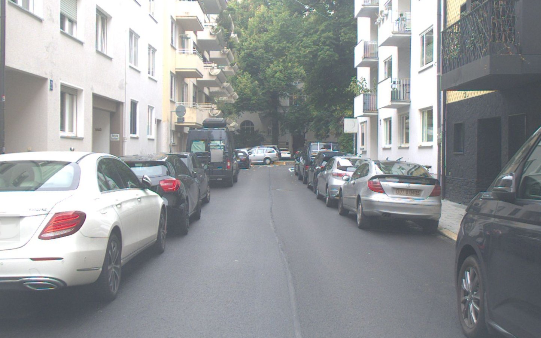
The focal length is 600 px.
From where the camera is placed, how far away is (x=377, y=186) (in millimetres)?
12413

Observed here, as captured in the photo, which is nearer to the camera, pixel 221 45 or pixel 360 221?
pixel 360 221

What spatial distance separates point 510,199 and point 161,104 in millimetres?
27715

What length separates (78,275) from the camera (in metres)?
5.32

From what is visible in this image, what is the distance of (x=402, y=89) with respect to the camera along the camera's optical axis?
1045 inches

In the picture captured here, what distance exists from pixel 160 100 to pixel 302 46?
45.4ft

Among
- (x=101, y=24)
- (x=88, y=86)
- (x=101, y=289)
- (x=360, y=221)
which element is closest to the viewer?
(x=101, y=289)

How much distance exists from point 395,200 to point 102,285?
7.57 m

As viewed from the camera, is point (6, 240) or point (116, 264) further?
point (116, 264)

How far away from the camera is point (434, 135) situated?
20933 millimetres

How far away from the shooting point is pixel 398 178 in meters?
12.8

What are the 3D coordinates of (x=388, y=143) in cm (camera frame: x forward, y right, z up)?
(2963, 579, 119)

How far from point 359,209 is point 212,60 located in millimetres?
41004

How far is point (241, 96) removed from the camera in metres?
69.0

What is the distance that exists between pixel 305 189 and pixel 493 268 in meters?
19.4

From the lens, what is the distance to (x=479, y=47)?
502 inches

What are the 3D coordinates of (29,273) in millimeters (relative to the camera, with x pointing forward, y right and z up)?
(5126, -2026, -831)

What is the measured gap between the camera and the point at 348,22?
41.3 m

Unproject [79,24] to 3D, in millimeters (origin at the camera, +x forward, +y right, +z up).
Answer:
(18567, -5888, 4250)

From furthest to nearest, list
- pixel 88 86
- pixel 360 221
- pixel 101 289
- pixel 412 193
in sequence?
pixel 88 86 → pixel 360 221 → pixel 412 193 → pixel 101 289

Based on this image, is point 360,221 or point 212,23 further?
point 212,23

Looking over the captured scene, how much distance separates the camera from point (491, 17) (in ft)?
39.4

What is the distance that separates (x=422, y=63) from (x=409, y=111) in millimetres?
2376
